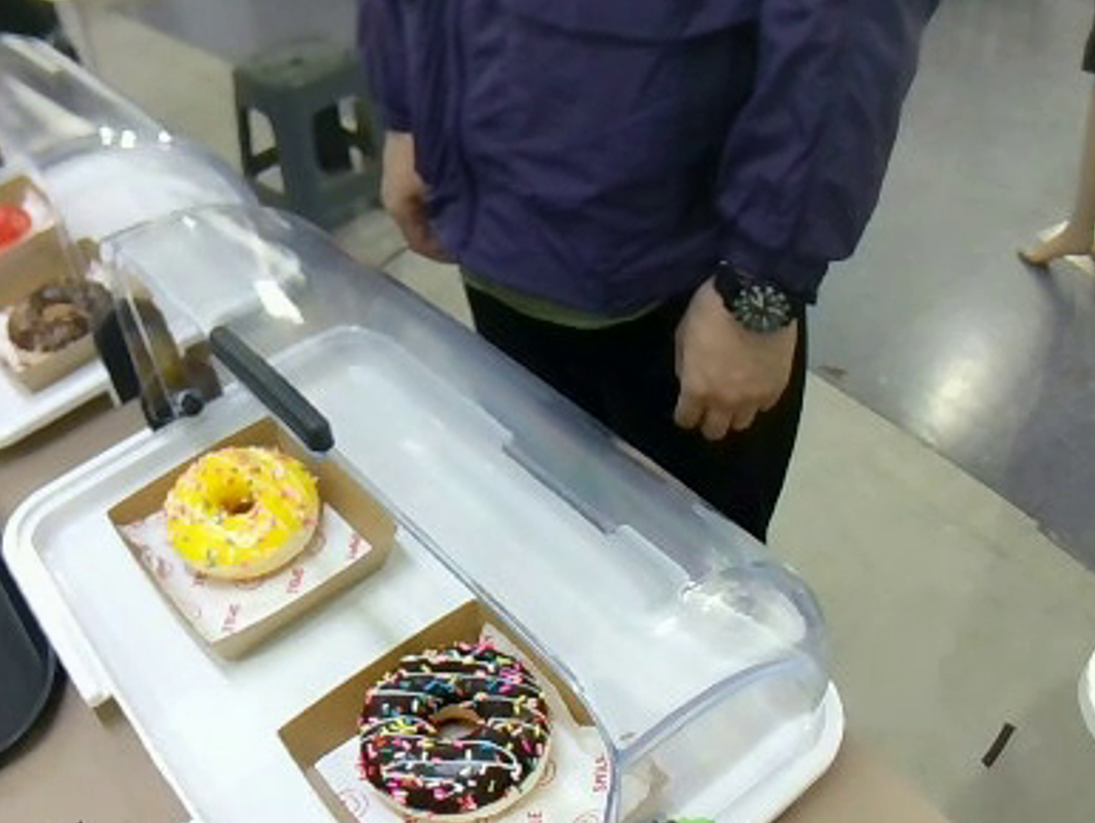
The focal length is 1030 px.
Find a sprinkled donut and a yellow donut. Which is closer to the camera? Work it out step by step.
Sprinkled donut: at (455, 736), depth ≈ 48.4 cm
Yellow donut: at (242, 509), depth ≈ 62.8 cm
Comparison: 48.4 < 62.8
Closer to the camera: sprinkled donut
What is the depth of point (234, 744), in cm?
53.2
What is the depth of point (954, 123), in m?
2.612
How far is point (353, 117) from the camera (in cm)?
256.3
